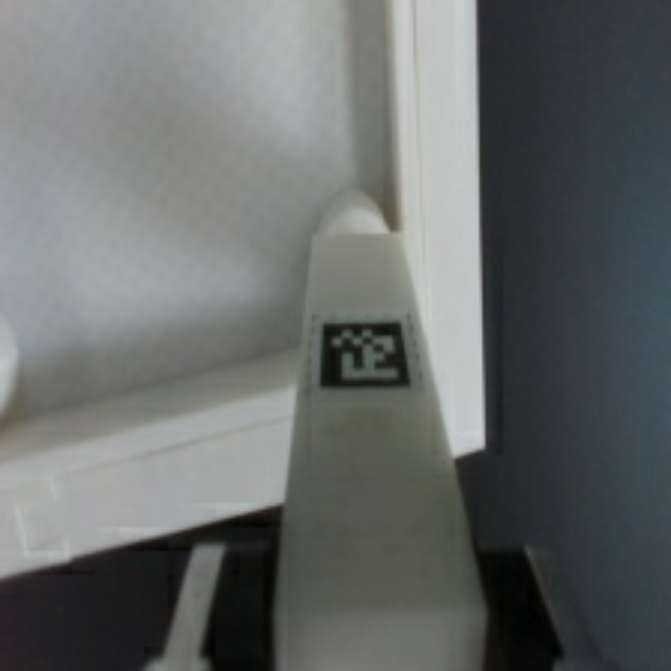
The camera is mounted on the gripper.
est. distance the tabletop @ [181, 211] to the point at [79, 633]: 13.4 centimeters
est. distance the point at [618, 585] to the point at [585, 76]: 14.3 centimeters
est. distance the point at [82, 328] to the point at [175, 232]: 4.8 centimeters
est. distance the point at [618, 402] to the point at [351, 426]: 18.5 centimeters
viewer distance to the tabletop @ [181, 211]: 20.0 centimeters
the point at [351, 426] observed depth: 8.7 centimeters
